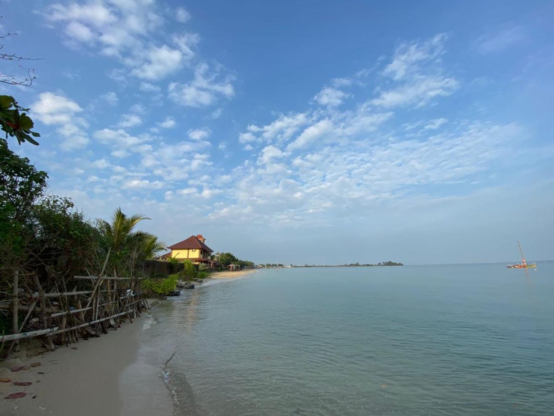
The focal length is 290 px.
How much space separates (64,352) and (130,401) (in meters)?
3.17

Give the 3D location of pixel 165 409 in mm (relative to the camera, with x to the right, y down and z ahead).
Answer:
(-1745, 3134, 4520)

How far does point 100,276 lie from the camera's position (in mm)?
8523

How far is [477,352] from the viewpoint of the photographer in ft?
27.4

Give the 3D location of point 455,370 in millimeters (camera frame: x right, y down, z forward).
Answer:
(4222, 3830, 6844)

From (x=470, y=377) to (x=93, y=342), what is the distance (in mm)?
9263

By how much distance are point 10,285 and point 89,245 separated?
254cm

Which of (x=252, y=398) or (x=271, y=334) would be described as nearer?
(x=252, y=398)

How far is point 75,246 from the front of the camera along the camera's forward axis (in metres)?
7.84

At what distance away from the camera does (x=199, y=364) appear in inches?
271

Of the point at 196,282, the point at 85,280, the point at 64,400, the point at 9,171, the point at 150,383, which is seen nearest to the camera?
the point at 64,400

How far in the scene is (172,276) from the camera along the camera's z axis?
22.4m

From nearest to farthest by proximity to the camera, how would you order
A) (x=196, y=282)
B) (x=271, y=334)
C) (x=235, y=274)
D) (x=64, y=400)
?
(x=64, y=400) → (x=271, y=334) → (x=196, y=282) → (x=235, y=274)

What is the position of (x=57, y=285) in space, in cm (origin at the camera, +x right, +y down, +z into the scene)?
(-555, 195, 733)

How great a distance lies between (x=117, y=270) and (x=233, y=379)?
267 inches

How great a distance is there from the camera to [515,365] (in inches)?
289

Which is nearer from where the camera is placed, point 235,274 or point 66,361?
point 66,361

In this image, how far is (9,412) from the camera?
3877 mm

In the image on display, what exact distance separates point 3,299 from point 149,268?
60.1 ft

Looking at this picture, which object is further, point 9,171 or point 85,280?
point 85,280

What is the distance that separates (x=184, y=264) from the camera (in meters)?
33.2

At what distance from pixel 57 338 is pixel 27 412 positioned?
3.64 meters

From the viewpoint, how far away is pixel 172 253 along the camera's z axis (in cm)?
5203
